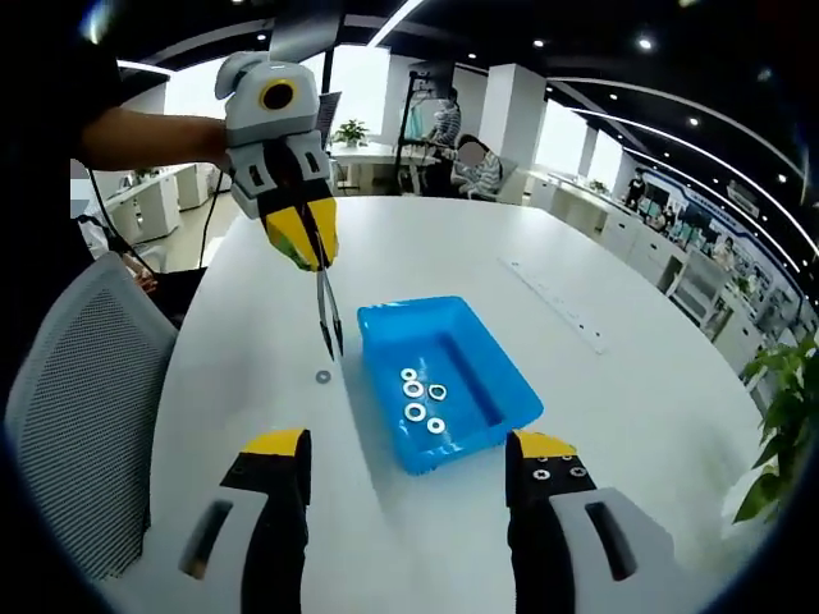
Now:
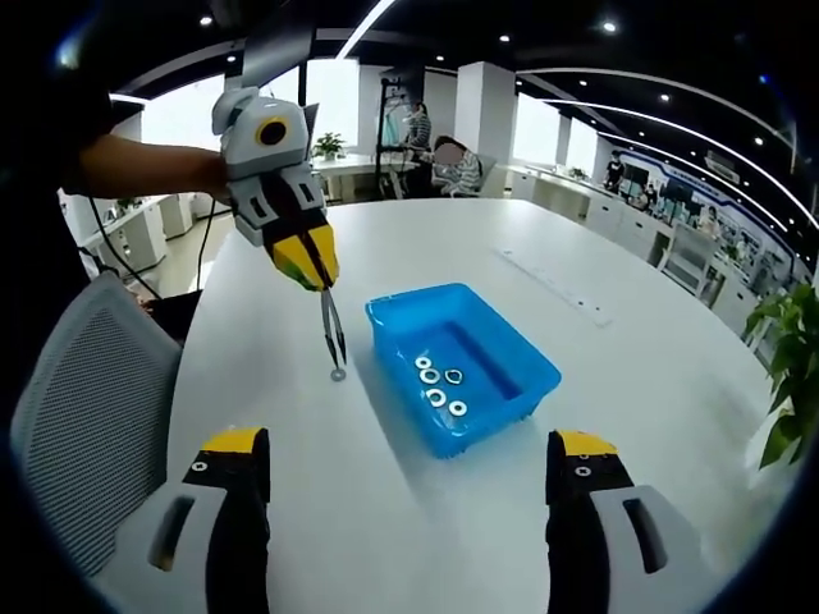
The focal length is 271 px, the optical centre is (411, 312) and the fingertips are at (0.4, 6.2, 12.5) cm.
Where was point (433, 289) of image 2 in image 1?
[428, 300]
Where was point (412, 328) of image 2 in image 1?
[403, 337]
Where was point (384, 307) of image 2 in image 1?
[376, 314]
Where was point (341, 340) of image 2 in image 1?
[338, 329]
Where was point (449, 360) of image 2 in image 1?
[436, 374]
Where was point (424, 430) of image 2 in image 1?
[398, 444]
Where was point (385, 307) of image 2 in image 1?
[377, 314]
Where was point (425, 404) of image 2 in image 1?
[403, 418]
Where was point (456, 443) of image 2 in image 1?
[428, 460]
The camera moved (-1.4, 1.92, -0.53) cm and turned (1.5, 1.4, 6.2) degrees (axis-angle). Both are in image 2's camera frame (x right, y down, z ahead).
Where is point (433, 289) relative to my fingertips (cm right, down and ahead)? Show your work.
In image 1: (428, 300)
Lens distortion: small
Corrected for the turn = (428, 300) rotated by (-1.5, -1.4, -6.2) degrees = (420, 306)
Shift in y = 306 - 289 = 17 px
Pixels from centre = 306 - 312 = -6 px
Depth = (focal length * move down - pixels from centre * move ahead) / shift = (271 * 1.92 - (-6) * (-0.53)) / 17 = (520.32 - 3.18) / 17 = 517.14 / 17 = 30.4 cm
Right of the camera = (x - centre x) * depth / focal length = (433 - 411) * 30.4 / 271 = 2.5 cm
Down from the camera = (y - centre y) * depth / focal length = (289 - 312) * 30.4 / 271 = -2.6 cm
Offset = (right, down, depth) - fingertips = (2.5, -2.6, 30.4) - (0.4, 6.2, 12.5) = (2.1, -8.8, 17.9) cm
If I closed now, would that point be between the fingertips? no
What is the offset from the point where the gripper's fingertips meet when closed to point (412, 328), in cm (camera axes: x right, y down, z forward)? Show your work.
In image 1: (403, 337)
Lens distortion: small
Corrected for the turn = (403, 337) rotated by (-1.5, -1.4, -6.2) degrees = (399, 345)
Shift in y = 345 - 328 = 17 px
Pixels from centre = 345 - 312 = 33 px
Depth = (focal length * move down - pixels from centre * move ahead) / shift = (271 * 1.92 - 33 * (-0.53)) / 17 = (520.32 - (-17.49)) / 17 = 537.81 / 17 = 31.6 cm
Right of the camera = (x - centre x) * depth / focal length = (412 - 411) * 31.6 / 271 = 0.1 cm
Down from the camera = (y - centre y) * depth / focal length = (328 - 312) * 31.6 / 271 = 1.9 cm
Offset = (right, down, depth) - fingertips = (0.1, 1.9, 31.6) - (0.4, 6.2, 12.5) = (-0.3, -4.3, 19.1) cm
If I closed now, would that point be between the fingertips? no
